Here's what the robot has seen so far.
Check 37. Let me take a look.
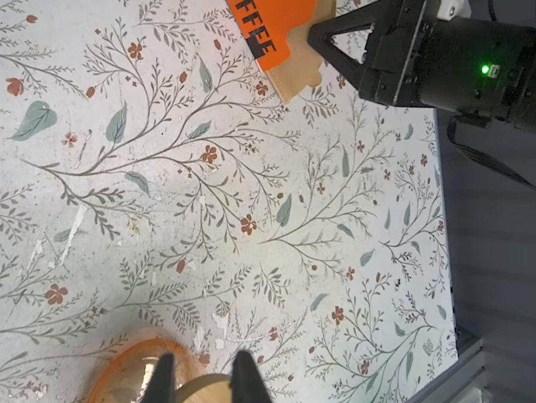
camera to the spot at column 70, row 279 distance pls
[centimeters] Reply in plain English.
Somewhere near 28.0cm.

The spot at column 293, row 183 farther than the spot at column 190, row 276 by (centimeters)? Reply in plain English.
by 8.4cm

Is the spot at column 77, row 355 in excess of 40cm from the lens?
no

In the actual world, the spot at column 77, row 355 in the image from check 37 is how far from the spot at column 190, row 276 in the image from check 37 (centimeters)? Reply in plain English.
I'd say 10.5cm.

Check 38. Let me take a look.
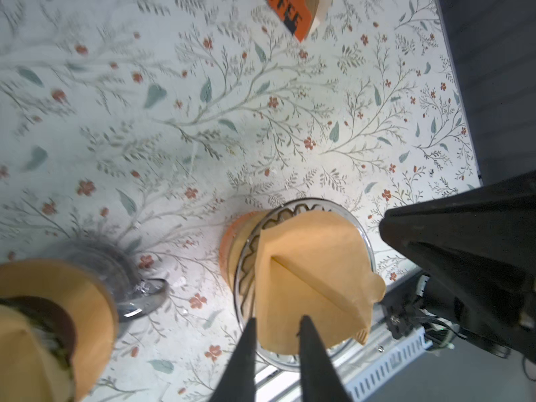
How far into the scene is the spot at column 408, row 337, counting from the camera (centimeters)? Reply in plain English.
37.9cm from the camera.

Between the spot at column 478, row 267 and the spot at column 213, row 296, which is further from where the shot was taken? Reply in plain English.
The farther one is the spot at column 213, row 296.

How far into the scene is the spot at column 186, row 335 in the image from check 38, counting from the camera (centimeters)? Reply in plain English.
Depth: 27.4cm.

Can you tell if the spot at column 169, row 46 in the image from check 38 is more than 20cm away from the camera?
yes

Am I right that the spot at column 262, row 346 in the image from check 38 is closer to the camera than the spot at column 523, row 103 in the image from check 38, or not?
yes

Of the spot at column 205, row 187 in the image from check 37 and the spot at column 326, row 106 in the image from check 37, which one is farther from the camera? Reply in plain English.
The spot at column 326, row 106 in the image from check 37 lies farther out.

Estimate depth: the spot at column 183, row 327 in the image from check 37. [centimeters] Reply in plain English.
34.8cm.

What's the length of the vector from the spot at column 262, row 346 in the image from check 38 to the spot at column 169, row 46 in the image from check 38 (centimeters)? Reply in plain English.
That's roughly 31.9cm.

